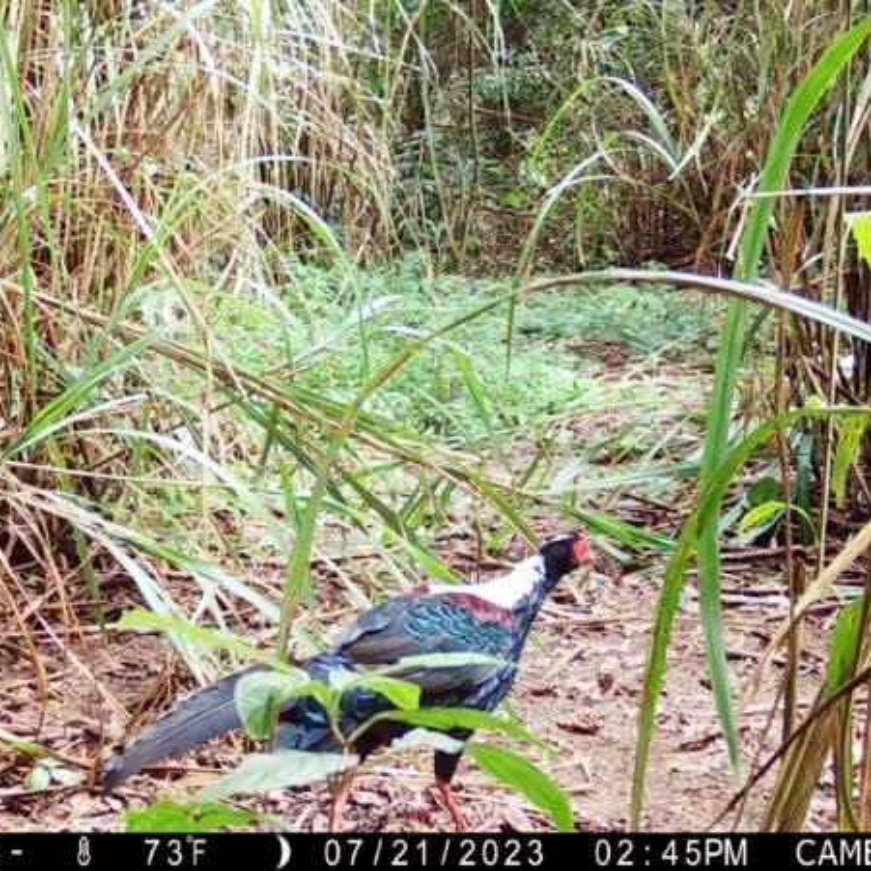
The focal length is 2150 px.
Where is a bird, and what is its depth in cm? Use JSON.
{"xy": [387, 646], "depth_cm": 245.9}
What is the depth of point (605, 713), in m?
2.827
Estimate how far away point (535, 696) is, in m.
2.869
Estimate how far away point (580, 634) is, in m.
3.055
